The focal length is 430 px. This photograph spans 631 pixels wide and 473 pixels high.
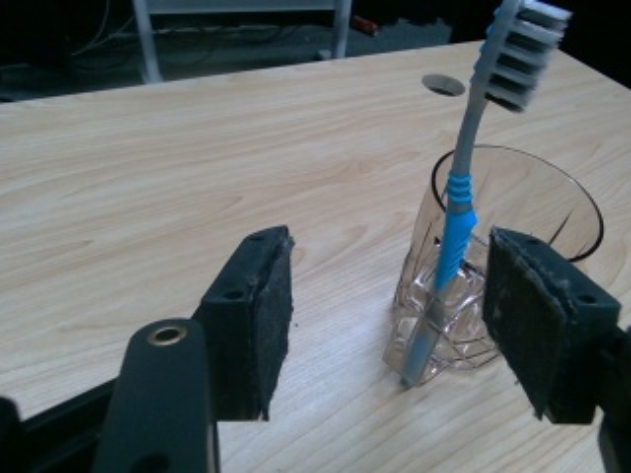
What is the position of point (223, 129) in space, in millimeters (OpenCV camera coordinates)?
(-77, -91, 367)

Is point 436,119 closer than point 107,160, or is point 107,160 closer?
point 107,160

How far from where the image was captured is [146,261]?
26.7 cm

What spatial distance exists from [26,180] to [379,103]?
0.992ft

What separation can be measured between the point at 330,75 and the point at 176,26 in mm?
1705

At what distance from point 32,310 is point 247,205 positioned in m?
0.138

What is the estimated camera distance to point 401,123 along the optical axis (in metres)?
0.401

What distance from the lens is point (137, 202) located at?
30.0 centimetres

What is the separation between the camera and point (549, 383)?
7.1 cm

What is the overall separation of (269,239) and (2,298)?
0.716 ft

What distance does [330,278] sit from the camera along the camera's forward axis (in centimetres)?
27.0

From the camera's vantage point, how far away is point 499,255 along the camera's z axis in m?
0.091

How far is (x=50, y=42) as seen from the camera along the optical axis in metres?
1.402

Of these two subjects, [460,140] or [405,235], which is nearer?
[460,140]

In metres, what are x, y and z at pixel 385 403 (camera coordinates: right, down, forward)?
(0.036, 0.086, 0.218)

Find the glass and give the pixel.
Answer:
[539, 211]

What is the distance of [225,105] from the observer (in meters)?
0.390

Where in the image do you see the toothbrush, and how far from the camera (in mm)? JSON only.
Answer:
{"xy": [458, 211], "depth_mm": 147}
